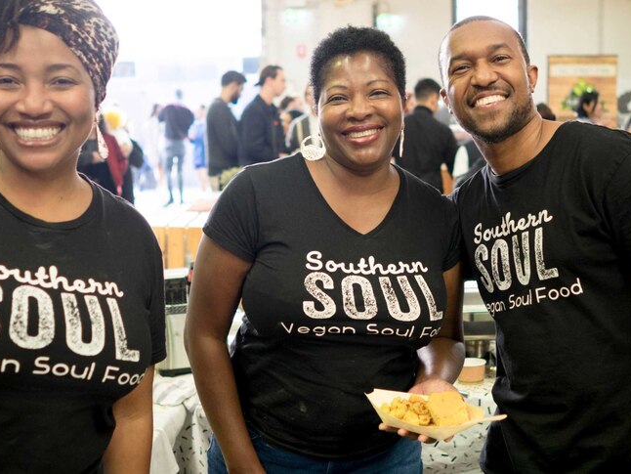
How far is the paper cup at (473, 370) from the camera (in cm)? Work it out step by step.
Edge pixels: (459, 375), (485, 375)
True span ≈ 8.7 cm
Apparent span = 485 - 459 = 26 px
Focal length ≈ 770 px
Distance from the camera = focal length × true span / apparent span = 770 × 8.7 / 26 = 257.7 cm
